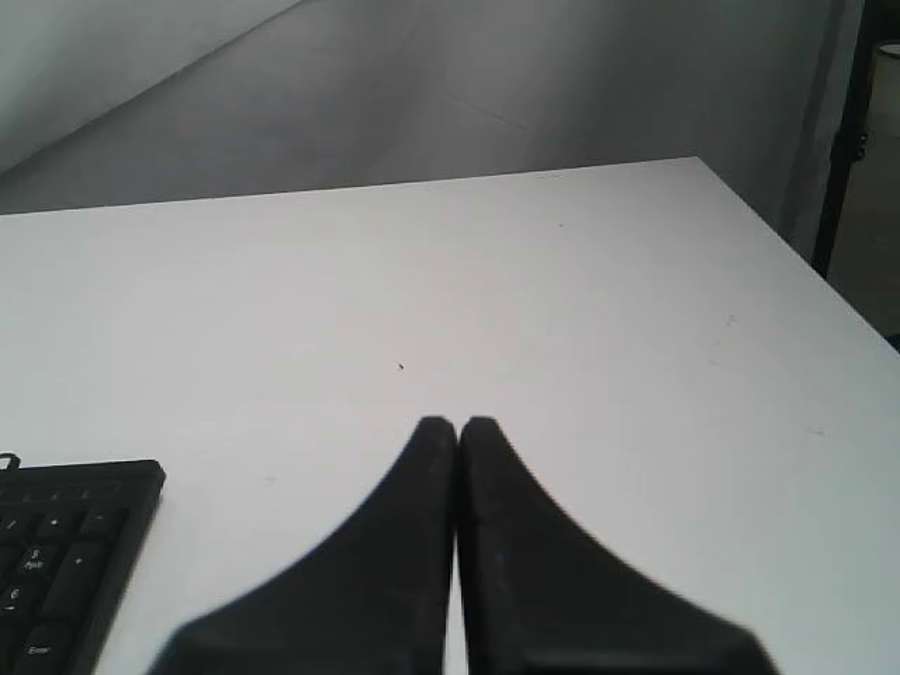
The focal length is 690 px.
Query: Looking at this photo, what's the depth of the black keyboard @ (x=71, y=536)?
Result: 31.4cm.
